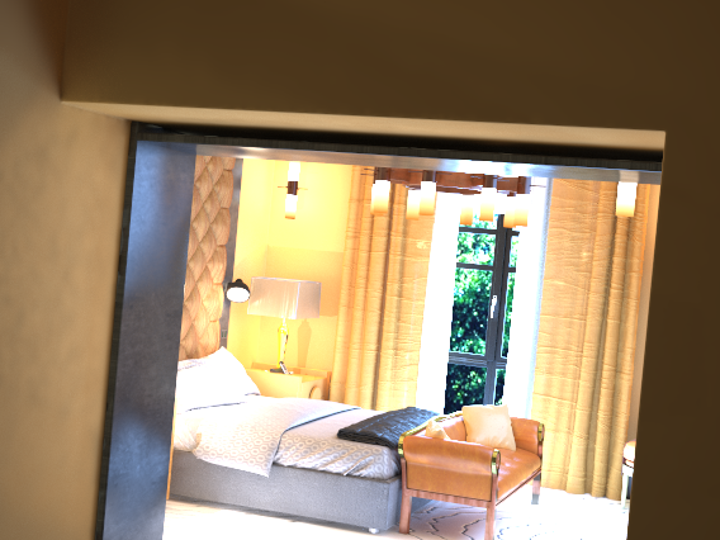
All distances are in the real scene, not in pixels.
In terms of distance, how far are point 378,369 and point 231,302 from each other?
4.32ft

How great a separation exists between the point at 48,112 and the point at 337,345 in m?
4.85

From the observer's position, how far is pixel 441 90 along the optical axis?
4.20 meters

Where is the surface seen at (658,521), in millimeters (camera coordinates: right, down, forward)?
(1046, 882, 3896)

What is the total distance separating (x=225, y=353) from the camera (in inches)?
340

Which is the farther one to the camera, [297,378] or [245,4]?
[297,378]

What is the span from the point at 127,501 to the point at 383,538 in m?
1.81

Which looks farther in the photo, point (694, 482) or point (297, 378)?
point (297, 378)

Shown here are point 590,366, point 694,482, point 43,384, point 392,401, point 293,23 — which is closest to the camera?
point 694,482

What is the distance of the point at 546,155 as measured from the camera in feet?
16.6

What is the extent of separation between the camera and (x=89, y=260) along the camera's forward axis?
5.06 m

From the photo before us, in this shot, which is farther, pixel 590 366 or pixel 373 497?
pixel 590 366

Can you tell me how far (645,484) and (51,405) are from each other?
253 centimetres

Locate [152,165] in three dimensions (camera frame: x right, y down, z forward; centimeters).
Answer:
(-99, -50, 542)

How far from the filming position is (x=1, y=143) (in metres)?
4.43

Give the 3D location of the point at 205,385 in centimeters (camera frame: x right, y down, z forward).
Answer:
(-107, 81, 782)

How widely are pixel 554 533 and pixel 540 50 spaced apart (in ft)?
13.2

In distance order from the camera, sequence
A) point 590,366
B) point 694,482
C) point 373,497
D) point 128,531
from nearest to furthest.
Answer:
1. point 694,482
2. point 128,531
3. point 373,497
4. point 590,366

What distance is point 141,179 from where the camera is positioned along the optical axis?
5.33 m

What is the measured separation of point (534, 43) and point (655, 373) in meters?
1.26

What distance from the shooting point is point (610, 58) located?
3.99 metres

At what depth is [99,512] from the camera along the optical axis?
5294 mm

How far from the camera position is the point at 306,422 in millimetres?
7450
